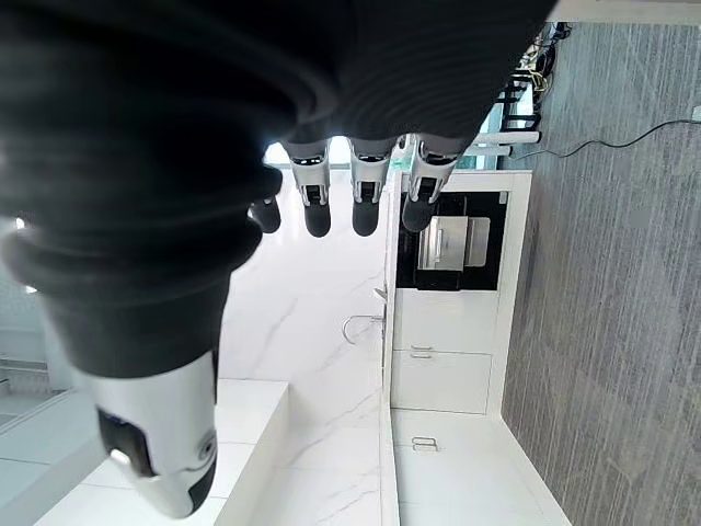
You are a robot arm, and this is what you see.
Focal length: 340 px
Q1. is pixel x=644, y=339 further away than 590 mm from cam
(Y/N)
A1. Y

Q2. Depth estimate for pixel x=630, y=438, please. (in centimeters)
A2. 110.2 cm

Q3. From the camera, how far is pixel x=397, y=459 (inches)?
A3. 66.3 in

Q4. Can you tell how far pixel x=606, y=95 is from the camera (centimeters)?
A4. 129.1 cm

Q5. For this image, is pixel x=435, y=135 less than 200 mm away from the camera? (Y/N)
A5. Y

